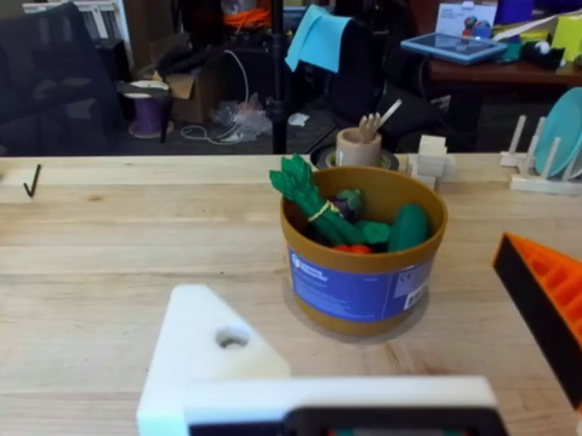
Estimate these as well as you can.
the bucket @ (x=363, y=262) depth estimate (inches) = 12.2
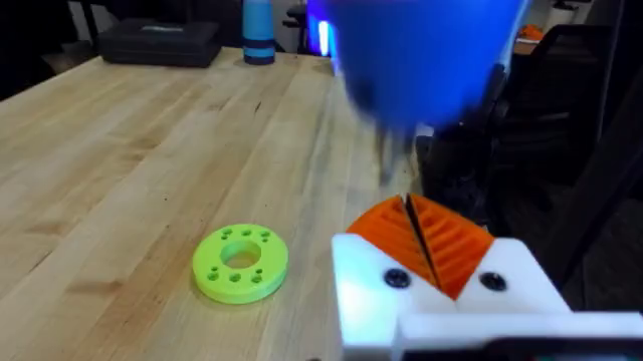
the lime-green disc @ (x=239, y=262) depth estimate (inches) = 14.0
